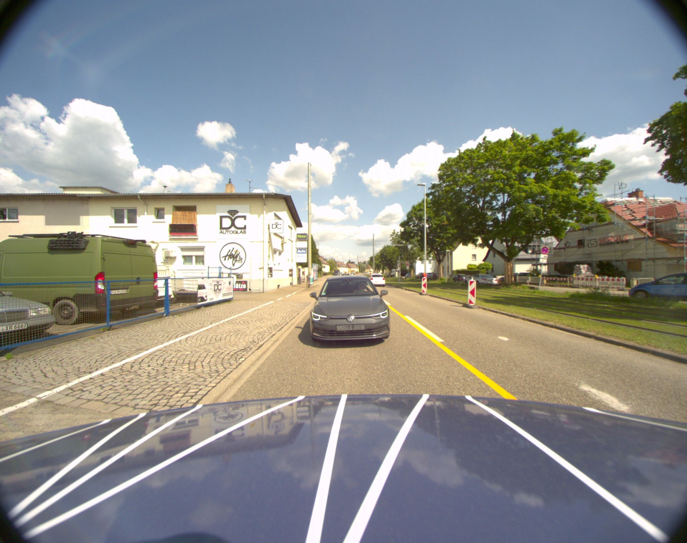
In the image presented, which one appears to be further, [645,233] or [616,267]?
[616,267]

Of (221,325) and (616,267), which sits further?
(616,267)

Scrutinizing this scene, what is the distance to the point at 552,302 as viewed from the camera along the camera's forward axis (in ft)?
43.4

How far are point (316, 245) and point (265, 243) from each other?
56.2 meters

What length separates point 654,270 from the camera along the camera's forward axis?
74.8 ft

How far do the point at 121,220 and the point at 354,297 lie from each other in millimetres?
21418

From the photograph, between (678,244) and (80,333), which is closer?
(80,333)

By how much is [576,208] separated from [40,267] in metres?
28.2

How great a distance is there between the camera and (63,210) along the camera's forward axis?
18063 millimetres

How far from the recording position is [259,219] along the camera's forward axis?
58.6 feet

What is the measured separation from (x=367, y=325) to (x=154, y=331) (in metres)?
5.99

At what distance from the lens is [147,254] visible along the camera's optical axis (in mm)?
8347

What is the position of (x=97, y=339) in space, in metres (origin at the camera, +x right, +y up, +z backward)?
(-6.03, -1.59, -5.88)

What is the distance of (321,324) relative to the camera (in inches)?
187

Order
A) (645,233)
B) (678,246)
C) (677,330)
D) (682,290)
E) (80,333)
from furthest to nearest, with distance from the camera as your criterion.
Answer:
(645,233), (678,246), (682,290), (677,330), (80,333)

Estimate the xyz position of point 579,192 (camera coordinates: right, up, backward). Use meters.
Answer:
(19.40, 6.75, -19.95)

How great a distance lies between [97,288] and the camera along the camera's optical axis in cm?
573

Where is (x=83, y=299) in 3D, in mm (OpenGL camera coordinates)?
(-7091, -682, -6550)

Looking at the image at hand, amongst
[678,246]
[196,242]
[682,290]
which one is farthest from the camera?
[678,246]

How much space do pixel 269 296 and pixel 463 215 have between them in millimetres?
20330

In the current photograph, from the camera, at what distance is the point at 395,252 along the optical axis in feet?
233

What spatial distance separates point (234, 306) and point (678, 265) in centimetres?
3736

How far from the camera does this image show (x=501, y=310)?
9899 millimetres
